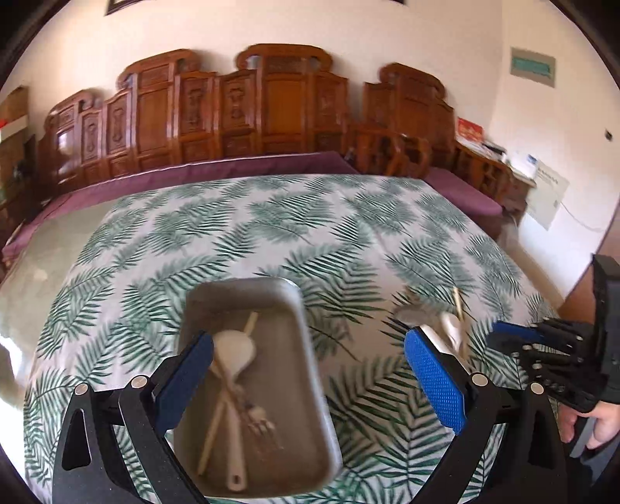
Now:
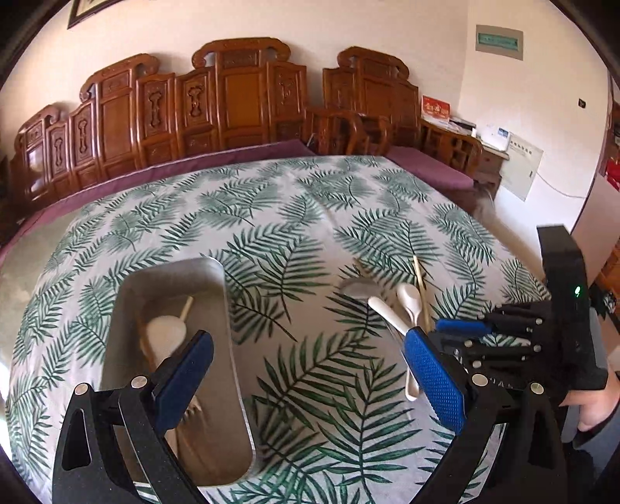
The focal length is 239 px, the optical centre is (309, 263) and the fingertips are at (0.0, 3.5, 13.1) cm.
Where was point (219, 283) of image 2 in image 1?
[290, 304]
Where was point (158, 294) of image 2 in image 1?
[222, 307]
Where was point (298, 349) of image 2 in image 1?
[359, 368]
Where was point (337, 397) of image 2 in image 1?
[391, 412]
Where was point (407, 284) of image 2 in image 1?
[449, 313]
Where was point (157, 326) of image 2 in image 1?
[224, 341]
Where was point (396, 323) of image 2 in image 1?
[441, 349]
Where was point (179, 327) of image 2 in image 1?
[246, 343]
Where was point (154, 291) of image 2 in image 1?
[219, 304]
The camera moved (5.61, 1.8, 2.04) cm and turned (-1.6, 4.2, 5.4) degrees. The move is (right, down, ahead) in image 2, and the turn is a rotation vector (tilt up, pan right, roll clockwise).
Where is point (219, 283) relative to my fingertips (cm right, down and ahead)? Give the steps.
Match in image 1: (290, 304)
Lens distortion: small
Corrected for the turn = (290, 304) rotated by (1.6, -4.2, -5.4) degrees = (276, 300)
Shift in x = 276 − 219 = 57 px
Pixels from centre = 276 − 309 = -33 px
Depth = (focal length × move right − pixels from centre × move ahead) ÷ shift = (239 × 5.61 − (-33) × 2.04) ÷ 57 = (1340.79 − (-67.32)) ÷ 57 = 1408.11 ÷ 57 = 24.7 cm
Right of the camera ≈ -9.8 cm
Down from the camera ≈ 2.2 cm
From the fingertips = (right, down, depth) − fingertips = (-9.8, 2.2, 24.7) − (0.0, 3.5, 13.1) = (-9.8, -1.3, 11.6) cm
Would closing now pinch that exact spot? no
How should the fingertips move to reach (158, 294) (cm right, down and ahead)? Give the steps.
Match in image 1: (222, 307)
Lens distortion: too large to triangulate
Estimated depth ≈ 23.1 cm
Right of the camera ≈ -17.2 cm
Down from the camera ≈ 3.5 cm
From the fingertips = (right, down, depth) − fingertips = (-17.2, 3.5, 23.1) − (0.0, 3.5, 13.1) = (-17.2, 0.0, 10.0) cm
Would closing now pinch that exact spot? no
